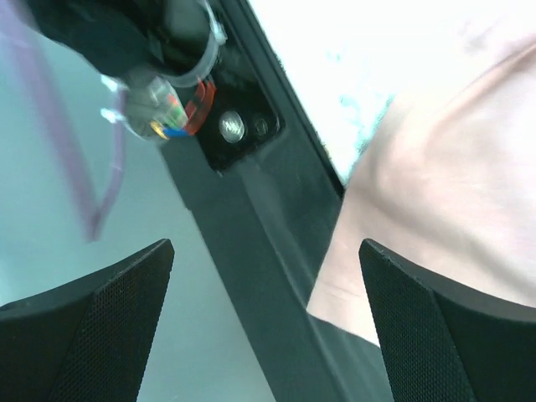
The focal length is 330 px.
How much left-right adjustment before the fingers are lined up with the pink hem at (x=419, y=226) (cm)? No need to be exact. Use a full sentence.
Laterally, the pink hem at (x=419, y=226) lies away from the gripper tips by 9 centimetres right.
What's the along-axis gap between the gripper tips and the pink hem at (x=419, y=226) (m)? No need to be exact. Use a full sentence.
The approach depth from the fingertips to the pink hem at (x=419, y=226) is about 0.04 metres.
